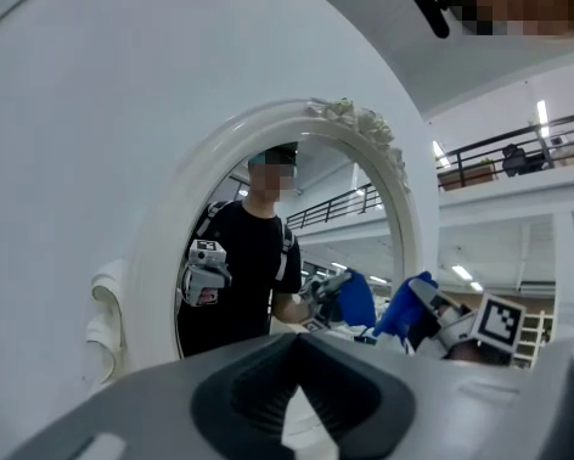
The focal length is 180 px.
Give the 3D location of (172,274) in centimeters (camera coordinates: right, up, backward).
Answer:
(-12.2, -4.6, -17.3)

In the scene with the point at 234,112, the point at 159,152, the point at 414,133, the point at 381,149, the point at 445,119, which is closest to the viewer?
the point at 159,152

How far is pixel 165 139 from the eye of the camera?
0.186m

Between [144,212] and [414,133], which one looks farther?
[414,133]

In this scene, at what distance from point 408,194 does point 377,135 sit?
153 mm

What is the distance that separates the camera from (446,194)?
1992 millimetres

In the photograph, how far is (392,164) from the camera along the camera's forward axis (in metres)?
0.360

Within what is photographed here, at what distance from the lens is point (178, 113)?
0.633ft

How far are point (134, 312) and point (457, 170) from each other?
3492mm

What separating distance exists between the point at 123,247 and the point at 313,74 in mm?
431

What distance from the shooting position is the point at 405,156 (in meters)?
0.470

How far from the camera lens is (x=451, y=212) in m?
1.910

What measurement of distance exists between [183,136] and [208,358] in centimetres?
23.0

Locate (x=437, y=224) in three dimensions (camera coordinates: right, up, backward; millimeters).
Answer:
(564, 27, -572)

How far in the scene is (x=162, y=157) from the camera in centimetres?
18.3

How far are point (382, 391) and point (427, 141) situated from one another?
3.184ft

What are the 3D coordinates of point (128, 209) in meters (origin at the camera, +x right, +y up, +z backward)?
(-0.172, 0.024, -0.164)

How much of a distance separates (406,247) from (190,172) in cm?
45.9

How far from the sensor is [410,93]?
2.657 metres

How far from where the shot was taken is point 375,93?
0.443 metres

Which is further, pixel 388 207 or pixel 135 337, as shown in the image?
pixel 388 207

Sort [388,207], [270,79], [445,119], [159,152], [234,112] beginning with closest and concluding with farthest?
[159,152]
[234,112]
[270,79]
[388,207]
[445,119]

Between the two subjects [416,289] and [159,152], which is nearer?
[159,152]
